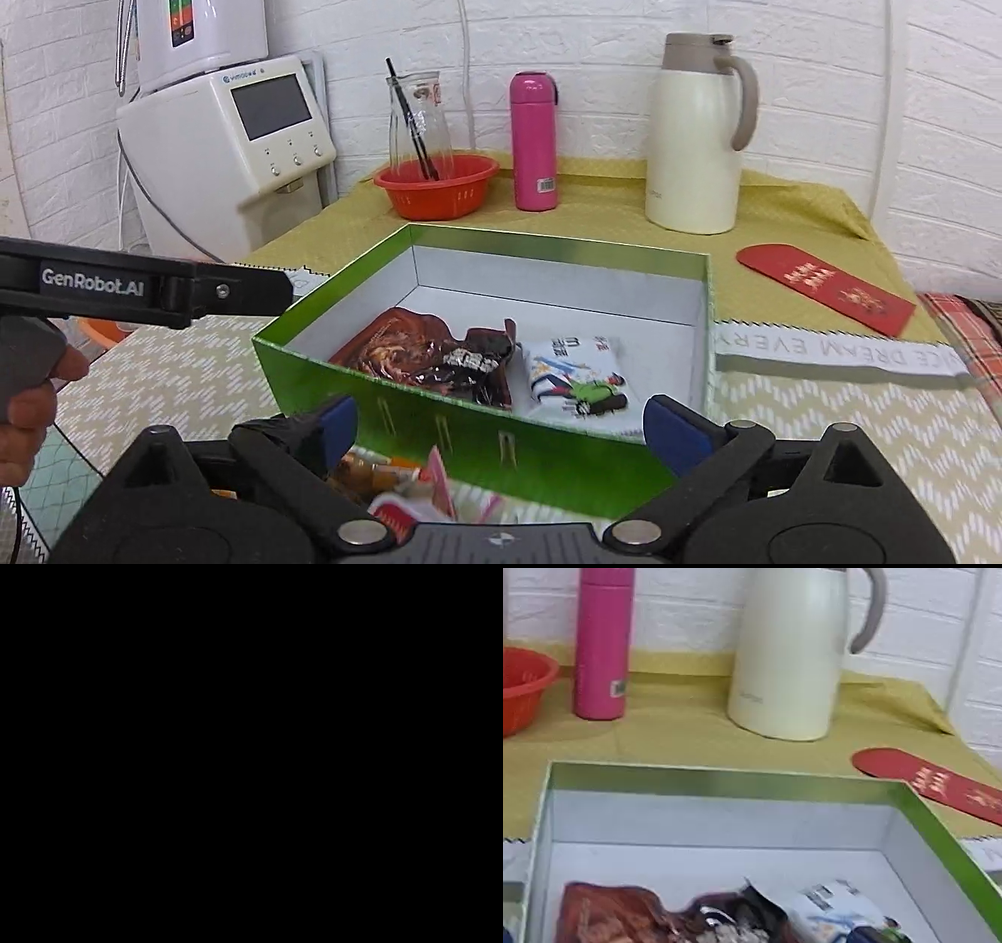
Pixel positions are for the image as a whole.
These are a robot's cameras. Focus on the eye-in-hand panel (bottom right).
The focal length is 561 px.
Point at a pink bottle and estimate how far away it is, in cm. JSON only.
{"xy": [603, 633], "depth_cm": 60.1}
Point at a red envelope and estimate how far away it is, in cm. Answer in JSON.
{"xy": [947, 786], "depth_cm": 60.8}
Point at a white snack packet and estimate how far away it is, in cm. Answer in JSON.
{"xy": [831, 910], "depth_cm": 34.8}
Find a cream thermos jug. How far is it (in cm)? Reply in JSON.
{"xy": [793, 635], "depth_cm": 61.4}
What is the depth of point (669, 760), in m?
0.58
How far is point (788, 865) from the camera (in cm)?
42.8
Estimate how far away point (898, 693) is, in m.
0.78
